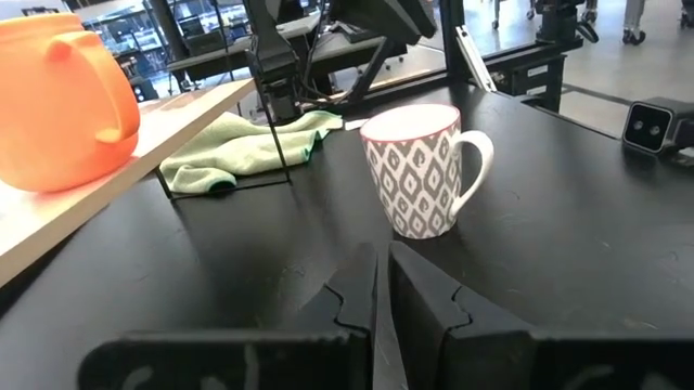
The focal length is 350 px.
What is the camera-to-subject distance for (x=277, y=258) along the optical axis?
36.0 centimetres

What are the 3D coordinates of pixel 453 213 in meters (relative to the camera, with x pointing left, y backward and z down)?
(-0.094, -0.317, 0.014)

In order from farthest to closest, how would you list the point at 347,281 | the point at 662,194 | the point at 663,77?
the point at 663,77 > the point at 662,194 > the point at 347,281

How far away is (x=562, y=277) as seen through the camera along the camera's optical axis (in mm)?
253

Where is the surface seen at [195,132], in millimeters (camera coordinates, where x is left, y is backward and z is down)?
(140, -318, -60)

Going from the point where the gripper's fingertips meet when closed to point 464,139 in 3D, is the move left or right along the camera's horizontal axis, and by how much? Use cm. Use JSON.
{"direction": "right", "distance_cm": 8.0}

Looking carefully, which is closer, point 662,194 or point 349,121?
point 662,194

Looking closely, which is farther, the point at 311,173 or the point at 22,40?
the point at 311,173

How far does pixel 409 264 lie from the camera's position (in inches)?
3.40

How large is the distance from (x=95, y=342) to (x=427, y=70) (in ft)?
2.520

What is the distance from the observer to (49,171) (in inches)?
7.98

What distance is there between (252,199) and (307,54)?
69.0cm

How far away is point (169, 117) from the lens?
0.347 metres

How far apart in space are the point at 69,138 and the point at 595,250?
364 mm

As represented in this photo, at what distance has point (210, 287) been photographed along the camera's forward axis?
1.133 ft

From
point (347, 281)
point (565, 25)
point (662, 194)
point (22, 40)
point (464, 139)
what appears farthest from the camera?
point (565, 25)

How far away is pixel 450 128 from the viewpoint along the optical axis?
0.901 feet

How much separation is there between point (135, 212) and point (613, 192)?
61.8 cm

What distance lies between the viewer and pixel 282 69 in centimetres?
65.0

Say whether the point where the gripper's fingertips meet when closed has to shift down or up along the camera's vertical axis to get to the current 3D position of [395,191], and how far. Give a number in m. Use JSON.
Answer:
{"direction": "up", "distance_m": 0.026}

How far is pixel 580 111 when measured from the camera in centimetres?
260.9

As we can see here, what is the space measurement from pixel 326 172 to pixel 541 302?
329 mm

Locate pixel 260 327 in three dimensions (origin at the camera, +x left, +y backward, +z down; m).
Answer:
(0.073, -0.285, 0.105)

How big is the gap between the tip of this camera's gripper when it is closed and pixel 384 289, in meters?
0.186

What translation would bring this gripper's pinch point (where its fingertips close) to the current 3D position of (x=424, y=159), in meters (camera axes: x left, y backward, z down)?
(-0.048, -0.166, -0.050)

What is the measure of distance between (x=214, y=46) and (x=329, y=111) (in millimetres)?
615

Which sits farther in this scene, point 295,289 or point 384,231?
point 384,231
